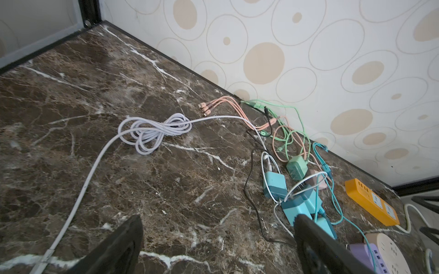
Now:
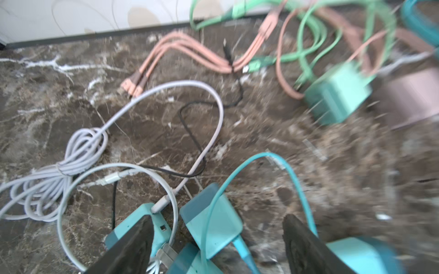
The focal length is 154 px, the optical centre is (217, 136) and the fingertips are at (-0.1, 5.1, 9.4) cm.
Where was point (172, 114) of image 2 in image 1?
[224, 133]
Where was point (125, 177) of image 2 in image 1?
[194, 151]
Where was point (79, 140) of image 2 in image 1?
[175, 118]
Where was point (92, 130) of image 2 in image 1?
[184, 117]
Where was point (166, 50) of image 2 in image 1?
[224, 101]
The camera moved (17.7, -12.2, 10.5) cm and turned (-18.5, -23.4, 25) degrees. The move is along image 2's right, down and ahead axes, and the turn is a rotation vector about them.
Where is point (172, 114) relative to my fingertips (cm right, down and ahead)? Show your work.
Same point in image 1: (224, 133)
Lens distortion: small
Without the rotation = (224, 133) rotated by (18.5, 23.4, -25) degrees = (279, 60)
Shift in x = 279 - 172 = 107 px
Pixels from centre = 279 - 217 = 62 px
Depth = (focal length * move right - pixels from centre * move ahead) / shift = (154 * 17.7 - 62 * 10.5) / 107 = (2725.8 - 651) / 107 = 2074.8 / 107 = 19.4 cm
Right of the camera = (x - centre x) * depth / focal length = (172 - 217) * 19.4 / 154 = -5.7 cm
Down from the camera = (y - centre y) * depth / focal length = (114 - 136) * 19.4 / 154 = -2.8 cm
Offset = (right, down, depth) - fingertips = (-5.7, -2.8, 19.4) - (-0.1, 5.1, 9.4) = (-5.6, -7.9, 10.0) cm
Between the fingers? no
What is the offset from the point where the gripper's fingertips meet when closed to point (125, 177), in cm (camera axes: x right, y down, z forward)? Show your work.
Same point in image 1: (194, 151)
Lens distortion: small
Without the rotation = (194, 151) rotated by (18.5, 23.4, -25) degrees = (254, 96)
Shift in x = 254 - 125 = 129 px
Pixels from centre = 254 - 217 = 37 px
Depth = (focal length * move right - pixels from centre * move ahead) / shift = (154 * 17.7 - 37 * 10.5) / 129 = (2725.8 - 388.5) / 129 = 2337.3 / 129 = 18.1 cm
Right of the camera: about -10.8 cm
Down from the camera: about 4.5 cm
Offset = (right, down, depth) - fingertips = (-10.8, 4.5, 18.1) - (-0.1, 5.1, 9.4) = (-10.7, -0.6, 8.7) cm
Between the fingers? no
